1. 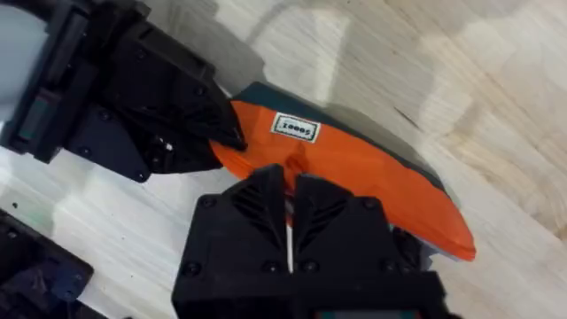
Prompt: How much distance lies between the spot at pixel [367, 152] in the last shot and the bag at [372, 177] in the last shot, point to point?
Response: Around 2.2 cm, point to point.

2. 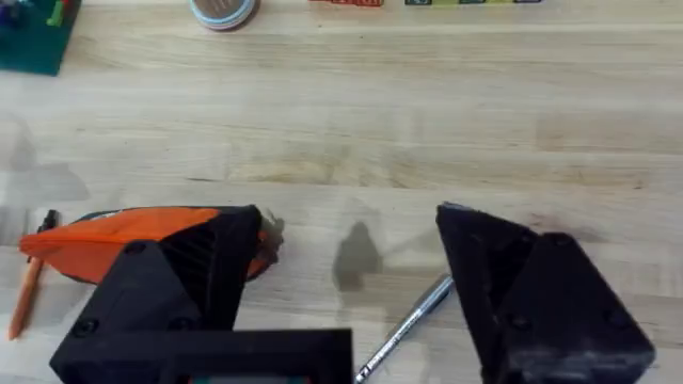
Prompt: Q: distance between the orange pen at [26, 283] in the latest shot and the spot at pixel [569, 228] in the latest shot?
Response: Looks like 58.6 cm.

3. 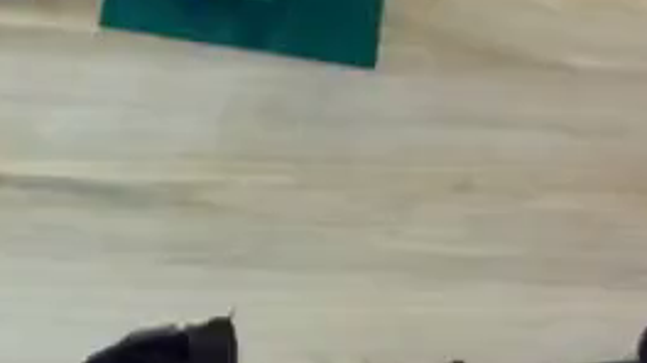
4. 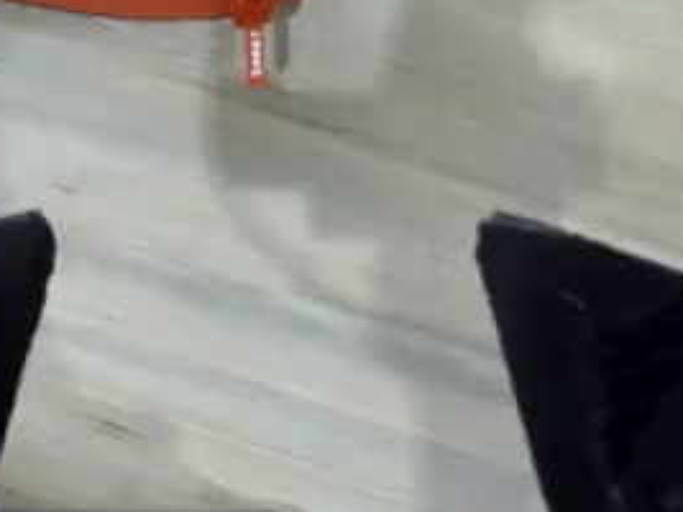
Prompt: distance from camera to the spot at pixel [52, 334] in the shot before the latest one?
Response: I'd say 43.9 cm.

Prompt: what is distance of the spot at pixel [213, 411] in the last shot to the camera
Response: It's roughly 53.5 cm from the lens.

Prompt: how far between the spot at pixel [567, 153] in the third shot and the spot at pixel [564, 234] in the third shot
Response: It's about 4.9 cm.

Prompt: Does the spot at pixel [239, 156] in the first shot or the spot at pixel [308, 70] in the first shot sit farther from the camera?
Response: The spot at pixel [308, 70] in the first shot, it's more distant.

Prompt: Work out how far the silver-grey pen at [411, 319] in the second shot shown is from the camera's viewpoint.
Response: Somewhere near 38.0 cm.

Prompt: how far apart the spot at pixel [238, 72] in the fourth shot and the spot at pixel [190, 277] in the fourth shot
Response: It's about 11.6 cm.

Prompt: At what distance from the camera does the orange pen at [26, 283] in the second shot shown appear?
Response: The depth is 43.9 cm.

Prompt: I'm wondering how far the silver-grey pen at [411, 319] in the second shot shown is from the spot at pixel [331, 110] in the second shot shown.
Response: Close to 23.7 cm.

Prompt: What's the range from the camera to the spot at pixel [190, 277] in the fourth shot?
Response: Its depth is about 51.2 cm.

